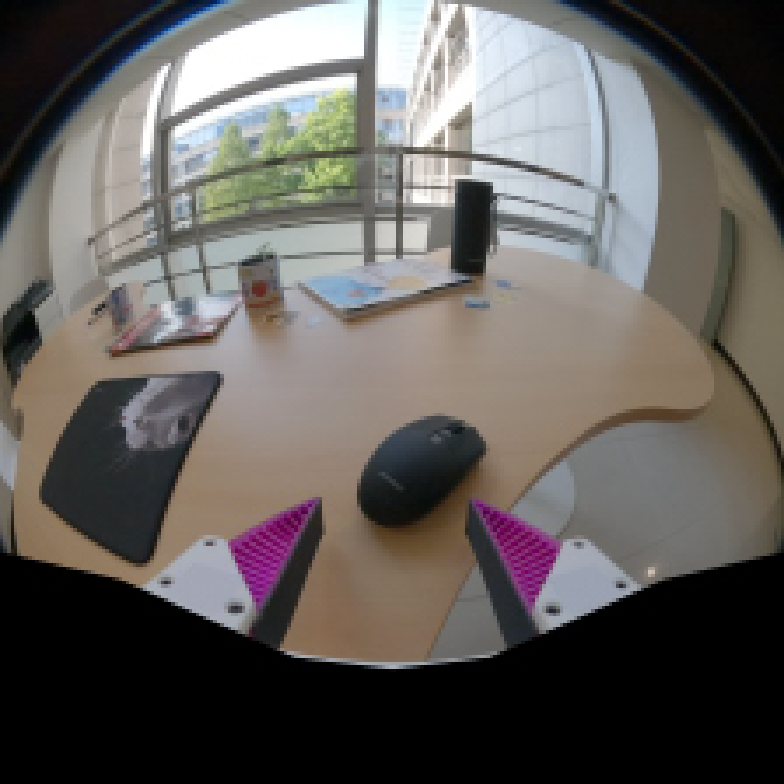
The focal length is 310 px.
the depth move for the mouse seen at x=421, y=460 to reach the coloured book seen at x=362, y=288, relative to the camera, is farther
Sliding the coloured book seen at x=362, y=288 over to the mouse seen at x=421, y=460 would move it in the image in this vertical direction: down.
